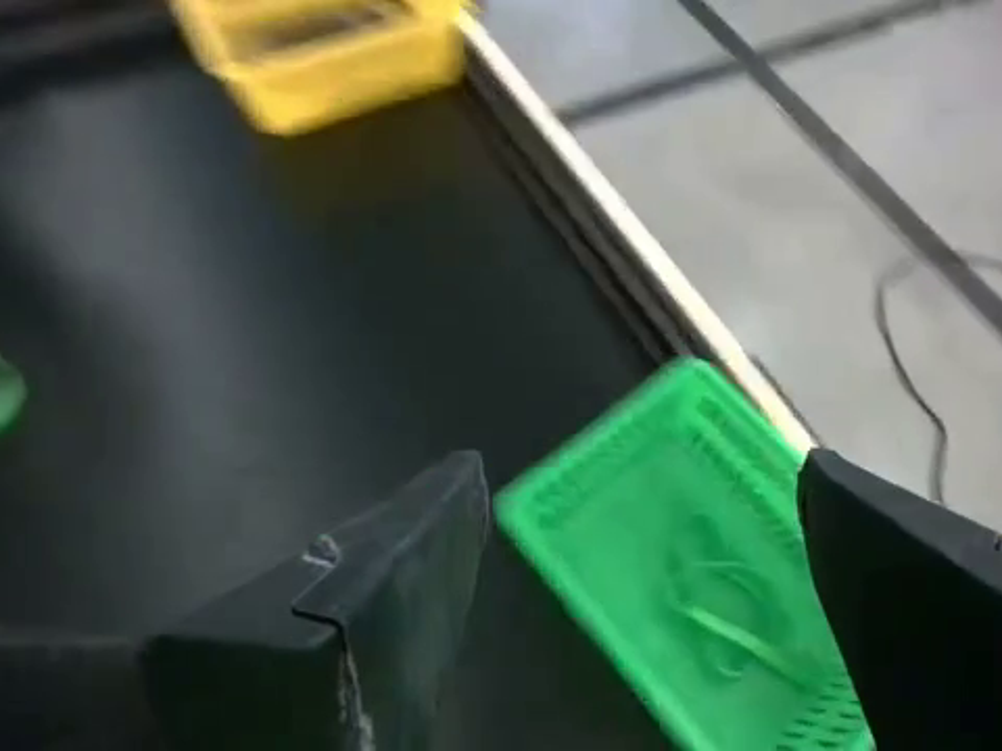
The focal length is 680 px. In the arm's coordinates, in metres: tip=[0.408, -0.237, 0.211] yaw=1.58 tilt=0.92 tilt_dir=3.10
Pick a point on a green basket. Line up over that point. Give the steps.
Green basket: pixel (698, 564)
Spot straight below the gripper: (583, 689)
Error right in the image ≈ 0.053 m
Error up in the image ≈ 0.054 m
Image right, in the arm's axes = (cos(yaw), sin(yaw)) = (cos(1.58), sin(1.58)) = (-0.009, 1.000)
Image up, in the arm's axes = (-sin(yaw), cos(yaw)) = (-1.000, -0.009)
Move = error right · image right + error up · image up = 0.053 · (-0.009, 1.000) + 0.054 · (-1.000, -0.009) = (-0.054, 0.053) m
New position = tip + move = (0.408, -0.237) + (-0.054, 0.053) = (0.354, -0.184) m
Length of the move = √((-0.054)² + 0.053²) = 0.076 m
Lined up to begin with (within 0.02 m)? 0.076 ≥ 0.02, so no
